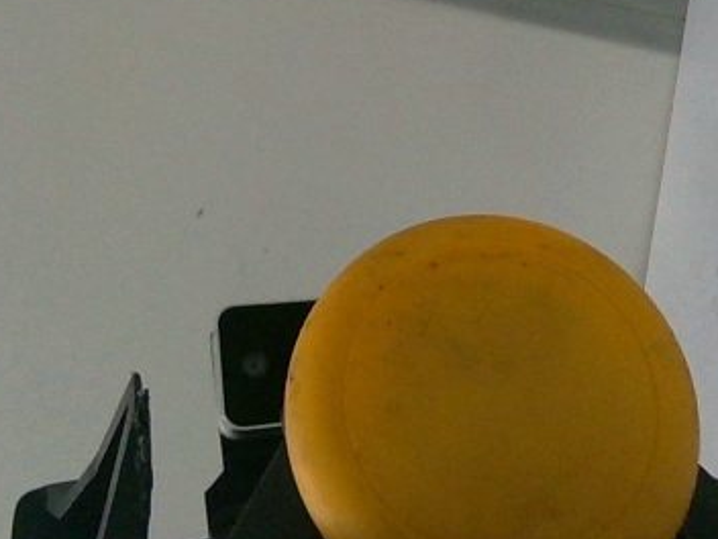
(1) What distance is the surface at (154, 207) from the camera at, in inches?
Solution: About 30 in.
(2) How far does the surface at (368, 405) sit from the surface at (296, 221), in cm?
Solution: About 70 cm.
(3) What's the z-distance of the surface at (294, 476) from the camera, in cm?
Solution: About 8 cm.
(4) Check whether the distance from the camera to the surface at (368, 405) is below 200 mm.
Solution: Yep.
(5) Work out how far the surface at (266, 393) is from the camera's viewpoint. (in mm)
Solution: About 231 mm.
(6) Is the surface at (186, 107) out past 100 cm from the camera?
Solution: Nope.
